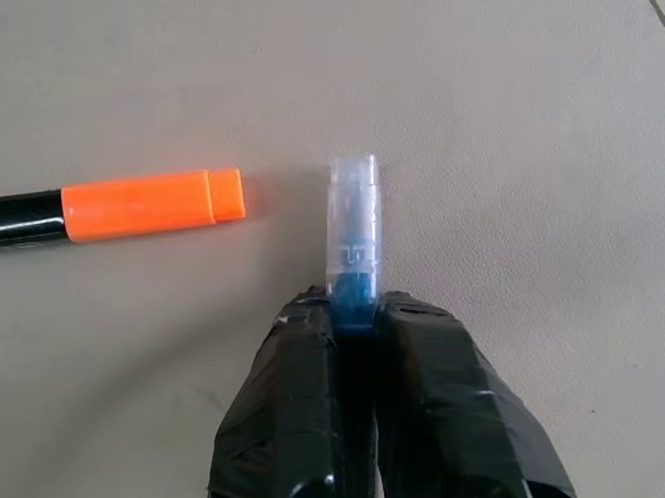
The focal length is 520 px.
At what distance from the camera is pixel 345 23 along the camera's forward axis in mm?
105

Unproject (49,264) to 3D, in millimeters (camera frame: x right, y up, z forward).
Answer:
(-52, -3, 92)

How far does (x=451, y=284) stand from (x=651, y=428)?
4.8 cm

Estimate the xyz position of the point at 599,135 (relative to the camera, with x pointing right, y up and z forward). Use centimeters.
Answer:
(5.3, 2.3, 10.8)

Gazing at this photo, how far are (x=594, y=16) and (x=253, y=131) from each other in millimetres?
74

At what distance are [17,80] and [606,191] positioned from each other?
116 mm

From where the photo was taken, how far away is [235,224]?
0.318 ft

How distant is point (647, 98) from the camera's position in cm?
11.1

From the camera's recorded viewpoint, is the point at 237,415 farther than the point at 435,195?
No

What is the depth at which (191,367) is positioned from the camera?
3.66 inches

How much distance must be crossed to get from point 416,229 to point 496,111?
0.095 ft

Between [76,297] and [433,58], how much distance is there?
0.271 feet

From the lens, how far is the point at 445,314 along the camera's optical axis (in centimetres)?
9.5

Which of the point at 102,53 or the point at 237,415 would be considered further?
the point at 102,53

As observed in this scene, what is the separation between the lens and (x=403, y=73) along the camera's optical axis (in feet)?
0.346

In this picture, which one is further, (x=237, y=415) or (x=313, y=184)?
(x=313, y=184)

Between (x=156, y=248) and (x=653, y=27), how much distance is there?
110 millimetres

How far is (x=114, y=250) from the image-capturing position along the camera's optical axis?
9.4 cm

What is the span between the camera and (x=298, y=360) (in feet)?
0.240

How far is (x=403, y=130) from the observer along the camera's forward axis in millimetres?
104

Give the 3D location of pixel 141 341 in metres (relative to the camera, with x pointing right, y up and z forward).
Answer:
(-0.035, -0.017, 0.093)
